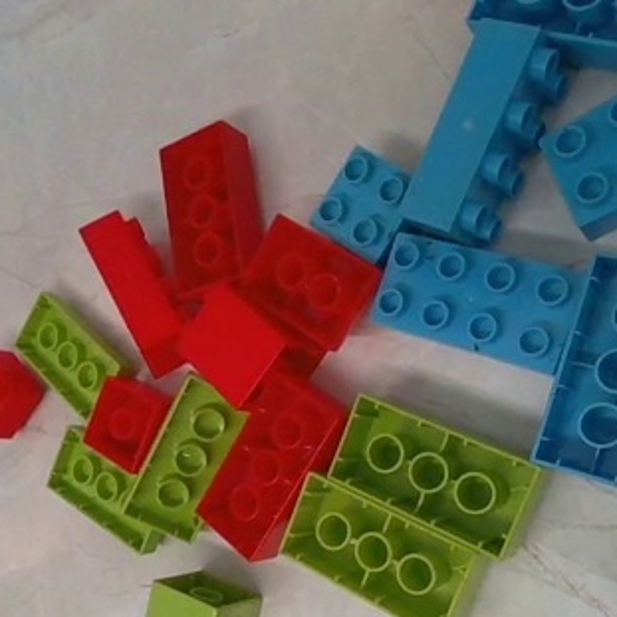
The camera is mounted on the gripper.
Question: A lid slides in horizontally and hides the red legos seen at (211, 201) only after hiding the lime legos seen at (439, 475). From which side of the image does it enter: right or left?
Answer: right

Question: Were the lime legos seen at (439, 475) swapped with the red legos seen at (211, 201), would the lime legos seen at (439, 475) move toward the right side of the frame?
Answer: no

